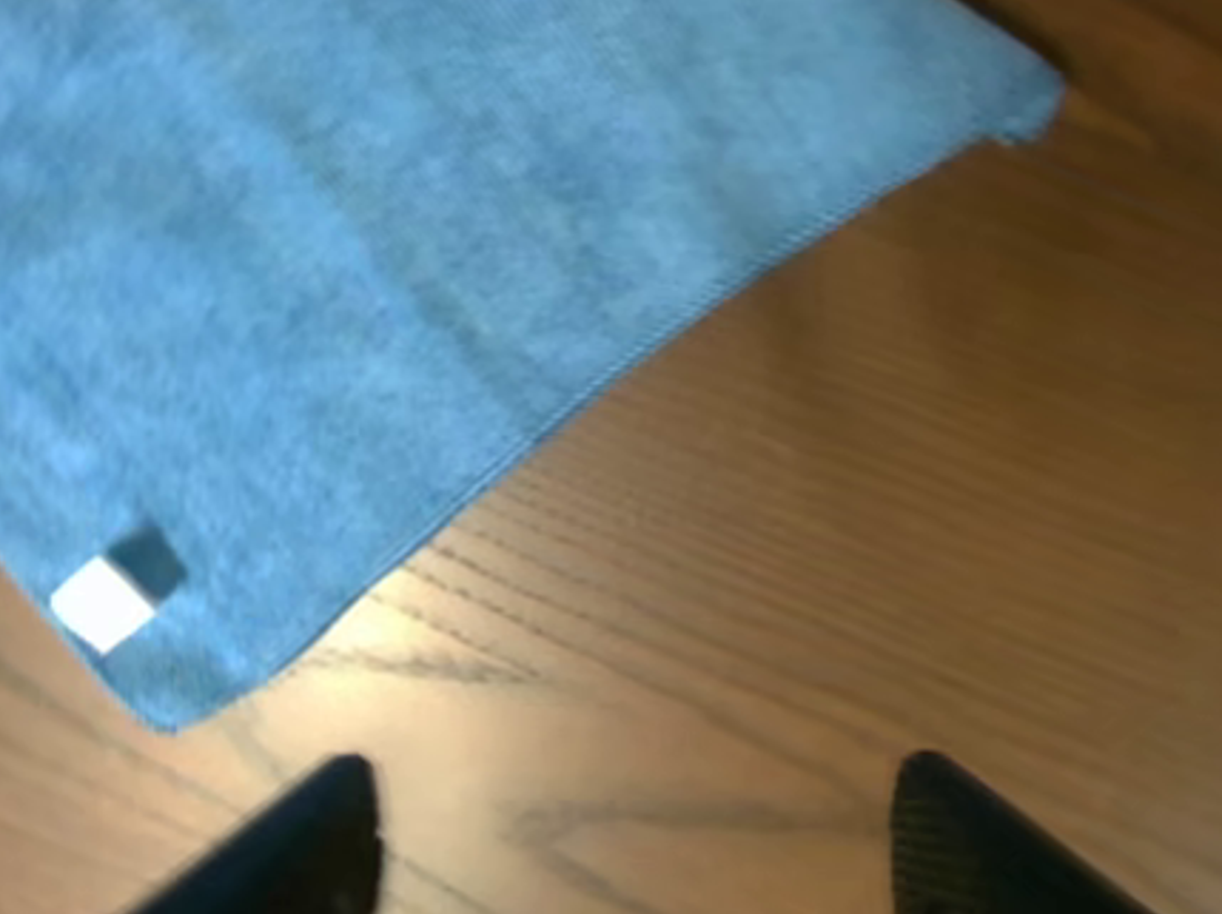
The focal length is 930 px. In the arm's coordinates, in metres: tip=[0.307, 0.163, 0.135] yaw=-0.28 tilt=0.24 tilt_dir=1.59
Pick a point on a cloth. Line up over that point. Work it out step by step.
Cloth: at (212, 249)
Spot straight below the gripper: (667, 511)
Gap right in the image ≈ -0.113 m
Gap up in the image ≈ 0.065 m
Image right, in the arm's axes = (cos(yaw), sin(yaw)) = (cos(-0.28), sin(-0.28)) = (0.961, -0.276)
Image up, in the arm's axes = (-sin(yaw), cos(yaw)) = (0.276, 0.961)
Move = gap right × image right + gap up × image up = -0.113 × (0.961, -0.276) + 0.065 × (0.276, 0.961) = (-0.091, 0.094) m
Goal = tip + move = (0.307, 0.163) + (-0.091, 0.094) = (0.216, 0.257) m
Distance to move = √((-0.091)² + 0.094²) = 0.131 m
Lined up already (within 0.02 m)? 0.131 ≥ 0.02, so no
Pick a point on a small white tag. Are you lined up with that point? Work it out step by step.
Small white tag: at (103, 607)
Spot straight below the gripper: (667, 511)
Gap right in the image ≈ -0.156 m
Gap up in the image ≈ -0.030 m
Image right, in the arm's axes = (cos(yaw), sin(yaw)) = (cos(-0.28), sin(-0.28)) = (0.961, -0.276)
Image up, in the arm's axes = (-sin(yaw), cos(yaw)) = (0.276, 0.961)
Move = gap right × image right + gap up × image up = -0.156 × (0.961, -0.276) + (-0.030) × (0.276, 0.961) = (-0.158, 0.014) m
Goal = tip + move = (0.307, 0.163) + (-0.158, 0.014) = (0.149, 0.177) m
Distance to move = √((-0.158)² + 0.014²) = 0.159 m
Lined up (within 0.02 m)? 0.159 ≥ 0.02, so no
